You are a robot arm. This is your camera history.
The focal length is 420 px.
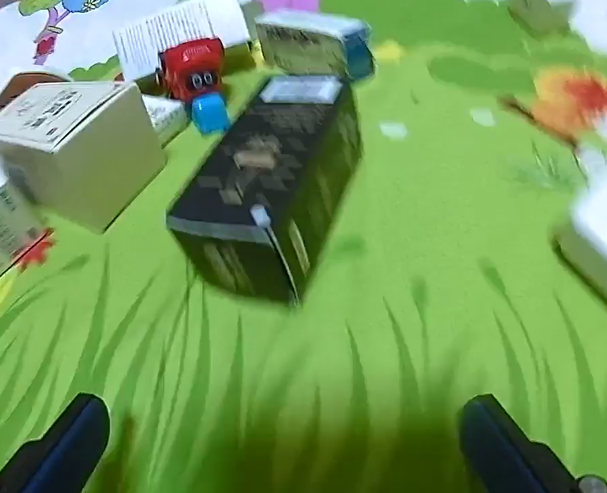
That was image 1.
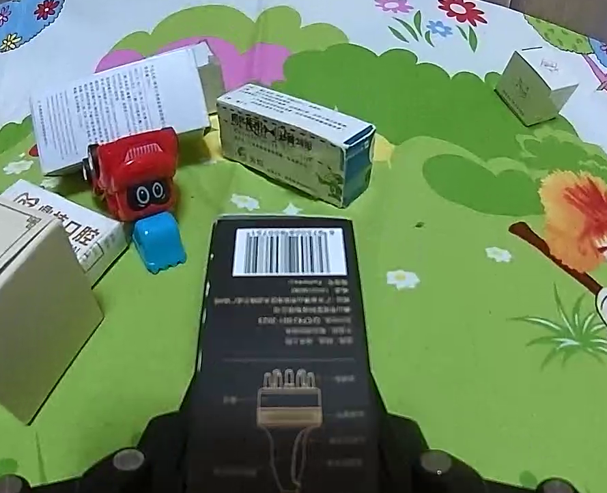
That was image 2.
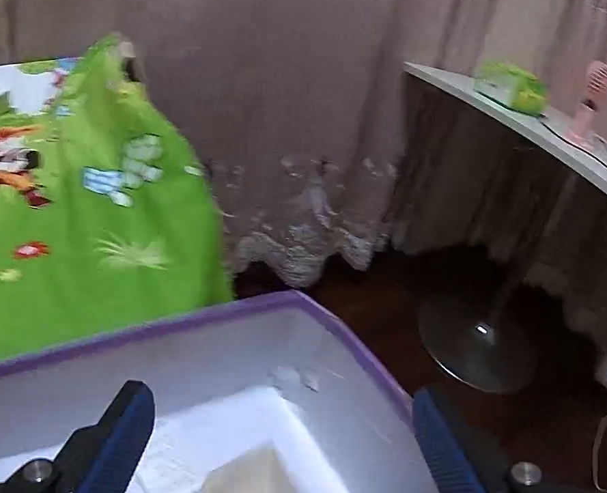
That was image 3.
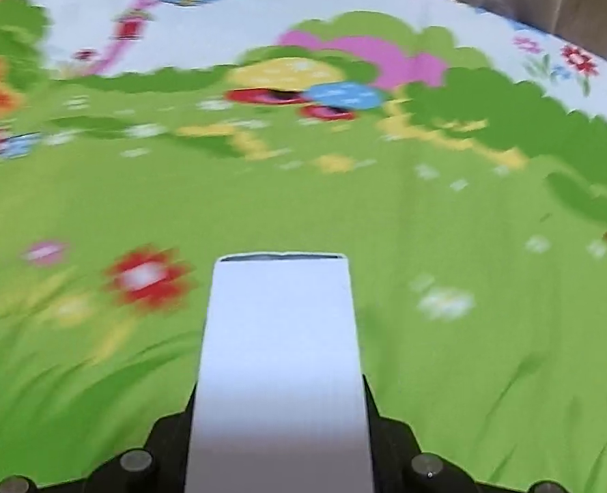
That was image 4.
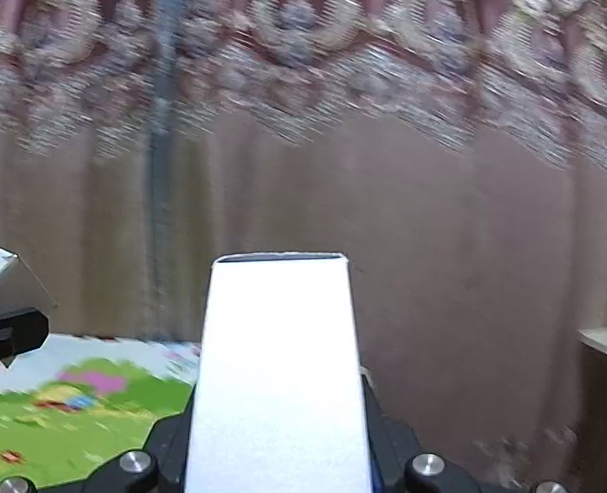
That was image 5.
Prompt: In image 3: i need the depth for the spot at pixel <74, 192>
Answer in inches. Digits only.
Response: 13.9

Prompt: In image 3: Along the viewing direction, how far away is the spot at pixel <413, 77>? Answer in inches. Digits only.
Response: 35.5

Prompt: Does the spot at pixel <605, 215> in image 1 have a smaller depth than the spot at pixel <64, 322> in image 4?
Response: yep

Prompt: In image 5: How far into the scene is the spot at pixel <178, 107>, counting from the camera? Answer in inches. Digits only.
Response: 27.5

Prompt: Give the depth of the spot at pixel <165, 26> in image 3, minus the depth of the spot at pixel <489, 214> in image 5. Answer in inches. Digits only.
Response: -5.1

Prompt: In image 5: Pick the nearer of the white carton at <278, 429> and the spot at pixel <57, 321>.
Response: white carton at <278, 429>

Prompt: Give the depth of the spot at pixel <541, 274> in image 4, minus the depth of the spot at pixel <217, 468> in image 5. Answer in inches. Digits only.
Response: 4.6

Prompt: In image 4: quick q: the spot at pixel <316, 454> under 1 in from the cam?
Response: nope

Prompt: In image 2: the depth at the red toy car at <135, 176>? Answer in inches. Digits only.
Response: 5.8

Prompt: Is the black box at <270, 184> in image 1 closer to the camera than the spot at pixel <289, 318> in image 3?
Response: yep

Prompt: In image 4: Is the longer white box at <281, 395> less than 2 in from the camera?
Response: nope

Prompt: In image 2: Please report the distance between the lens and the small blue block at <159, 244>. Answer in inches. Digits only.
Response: 6.0

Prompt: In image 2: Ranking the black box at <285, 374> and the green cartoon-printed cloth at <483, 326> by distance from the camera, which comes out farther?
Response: green cartoon-printed cloth

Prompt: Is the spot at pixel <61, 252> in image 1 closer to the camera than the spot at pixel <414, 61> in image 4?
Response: yep

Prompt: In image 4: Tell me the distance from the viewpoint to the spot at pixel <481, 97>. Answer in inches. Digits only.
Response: 11.8

